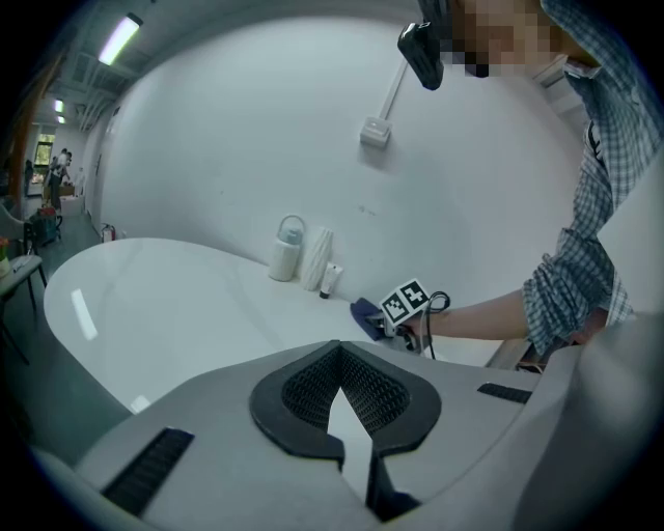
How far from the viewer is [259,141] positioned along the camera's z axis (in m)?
0.472

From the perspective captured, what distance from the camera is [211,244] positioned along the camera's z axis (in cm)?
59.2

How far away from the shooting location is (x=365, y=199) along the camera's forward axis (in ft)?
1.607

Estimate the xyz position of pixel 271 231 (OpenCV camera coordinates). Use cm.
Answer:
(-24.3, -12.3, 55.0)

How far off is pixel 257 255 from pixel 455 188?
0.777m

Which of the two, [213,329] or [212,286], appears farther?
[212,286]

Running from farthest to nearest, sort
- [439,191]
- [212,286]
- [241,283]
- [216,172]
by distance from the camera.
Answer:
[216,172] > [439,191] > [241,283] > [212,286]

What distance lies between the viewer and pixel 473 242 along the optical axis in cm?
47.3

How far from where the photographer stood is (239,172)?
20.02 inches

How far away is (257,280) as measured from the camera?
456 mm

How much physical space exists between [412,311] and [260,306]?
1.156 feet

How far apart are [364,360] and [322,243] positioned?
1.337 ft

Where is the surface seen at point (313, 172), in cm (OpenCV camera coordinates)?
(-7.8, -31.5, 48.5)

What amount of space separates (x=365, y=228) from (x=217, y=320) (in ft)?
1.578

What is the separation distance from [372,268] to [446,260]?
0.275 m

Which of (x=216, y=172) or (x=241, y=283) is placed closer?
(x=241, y=283)

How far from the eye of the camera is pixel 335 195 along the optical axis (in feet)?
1.632

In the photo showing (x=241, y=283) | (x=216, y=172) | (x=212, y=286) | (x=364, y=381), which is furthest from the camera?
(x=216, y=172)

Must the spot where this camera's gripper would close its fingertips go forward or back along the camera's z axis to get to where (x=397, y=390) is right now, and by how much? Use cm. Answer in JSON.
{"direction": "back", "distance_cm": 5.2}

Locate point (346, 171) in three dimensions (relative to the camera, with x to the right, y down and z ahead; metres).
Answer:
(0.030, -0.310, 0.474)

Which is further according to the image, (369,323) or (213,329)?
(369,323)

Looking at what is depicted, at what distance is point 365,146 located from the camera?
44.6 centimetres

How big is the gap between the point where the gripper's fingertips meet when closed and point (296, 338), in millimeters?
240

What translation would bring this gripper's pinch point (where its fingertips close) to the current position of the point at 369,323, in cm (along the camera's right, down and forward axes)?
(8.5, 11.0, 31.1)

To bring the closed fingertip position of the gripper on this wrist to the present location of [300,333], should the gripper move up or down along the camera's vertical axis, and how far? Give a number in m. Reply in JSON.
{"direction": "down", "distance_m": 0.099}

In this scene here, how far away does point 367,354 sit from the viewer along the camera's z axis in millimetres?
90

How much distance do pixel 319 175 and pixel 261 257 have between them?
0.371 metres
